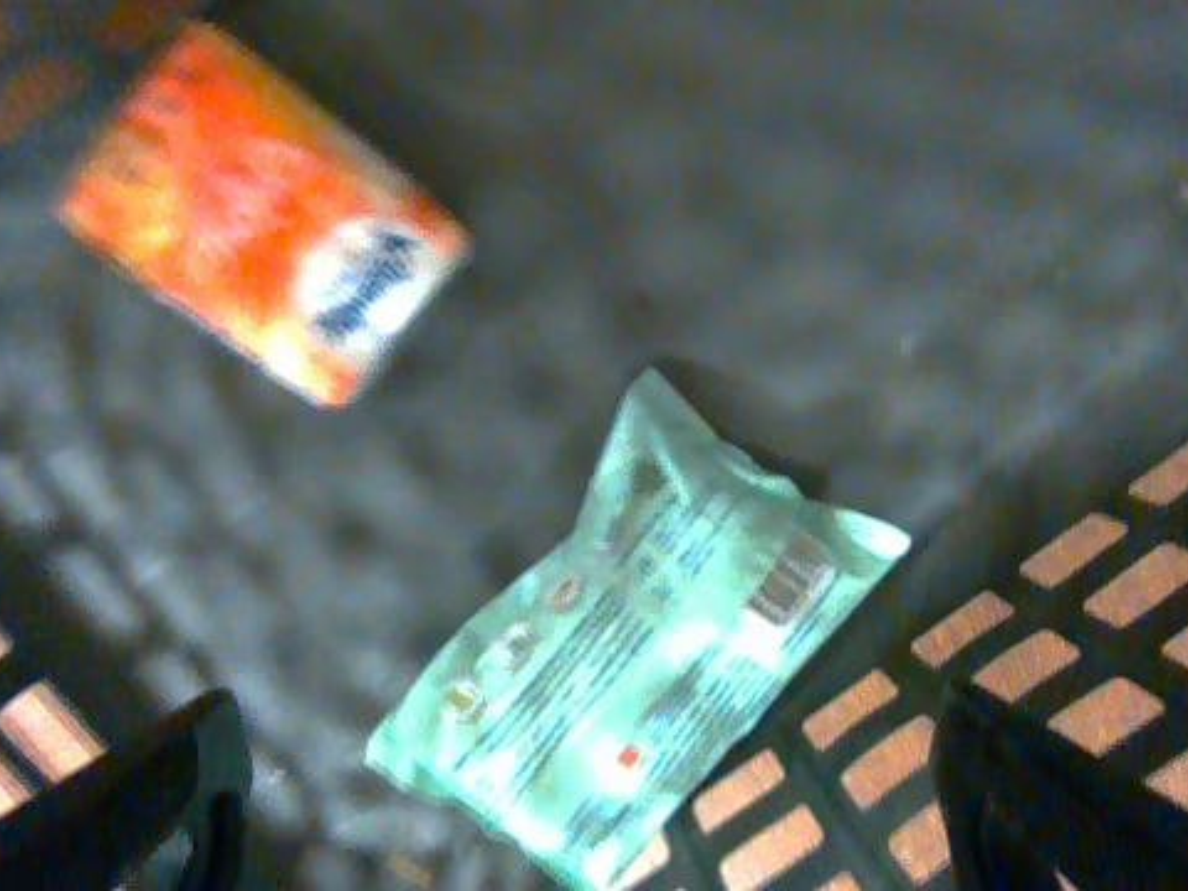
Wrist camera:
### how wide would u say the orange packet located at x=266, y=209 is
Approx. 76 millimeters.

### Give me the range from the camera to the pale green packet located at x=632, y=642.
Approx. 200 millimeters.

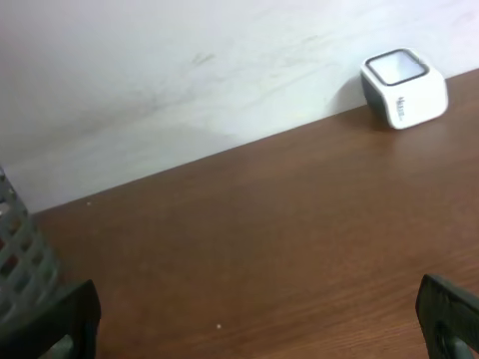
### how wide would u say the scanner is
Approx. 116 millimeters.

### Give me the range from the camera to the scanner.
Approx. 471 millimeters.

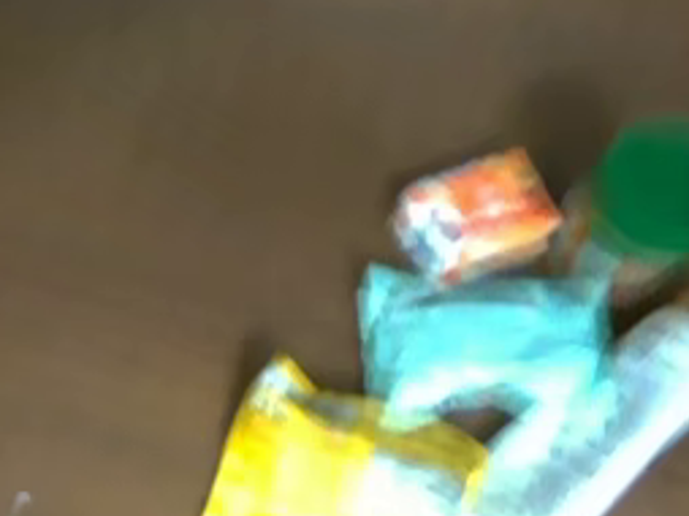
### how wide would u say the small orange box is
Approx. 60 millimeters.

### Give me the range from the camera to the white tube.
Approx. 420 millimeters.

